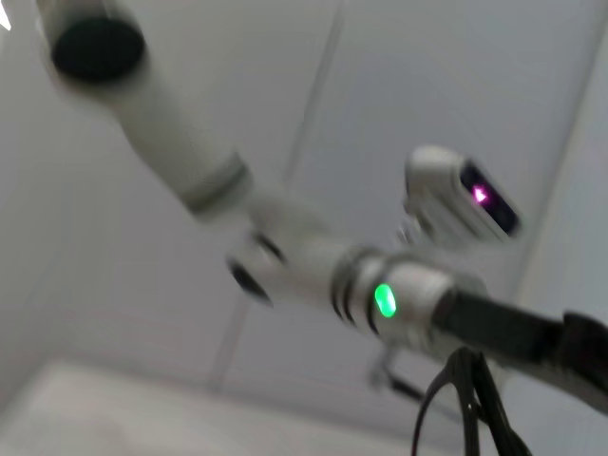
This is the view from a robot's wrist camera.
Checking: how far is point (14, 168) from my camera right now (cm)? It's roughly 65.4 cm from the lens.
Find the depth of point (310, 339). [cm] Roughly 75.9 cm from the viewpoint.
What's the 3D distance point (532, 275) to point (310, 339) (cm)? I'd say 31.7 cm.
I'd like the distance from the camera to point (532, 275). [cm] Roughly 79.4 cm from the viewpoint.
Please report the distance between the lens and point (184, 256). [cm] 70.9 cm or so.
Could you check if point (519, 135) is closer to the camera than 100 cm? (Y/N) Y
